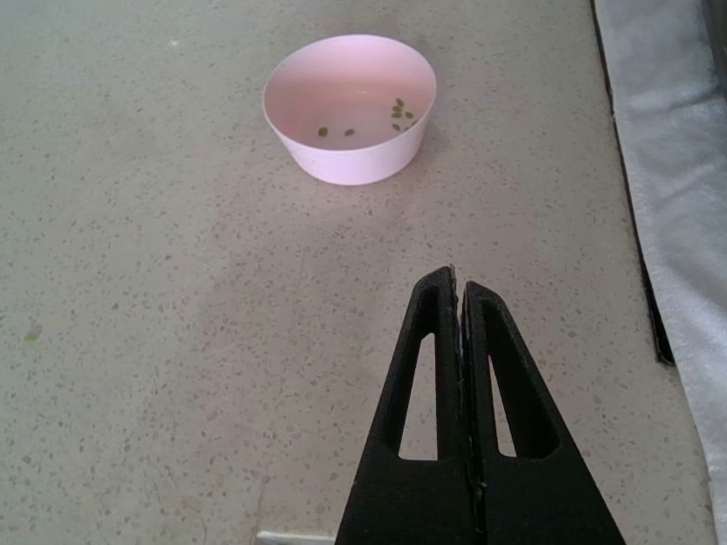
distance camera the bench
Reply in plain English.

The bench sits about 38cm away.

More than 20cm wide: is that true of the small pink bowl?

nope

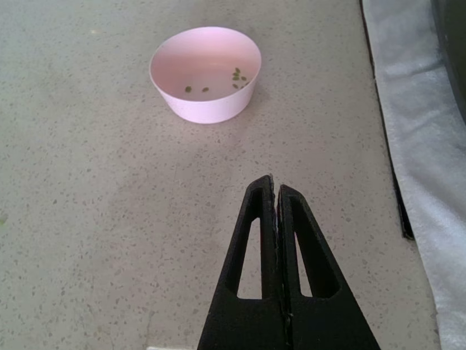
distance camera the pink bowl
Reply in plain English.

The pink bowl sits about 45cm away.

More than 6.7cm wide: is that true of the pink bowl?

yep

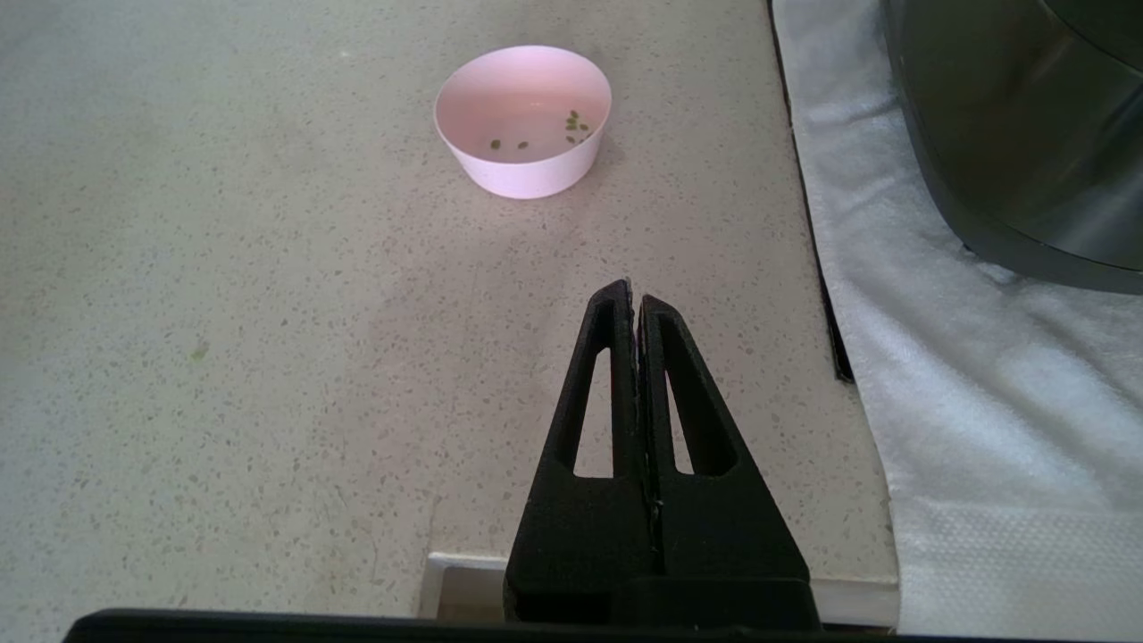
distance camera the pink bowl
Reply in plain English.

The pink bowl sits about 45cm away.

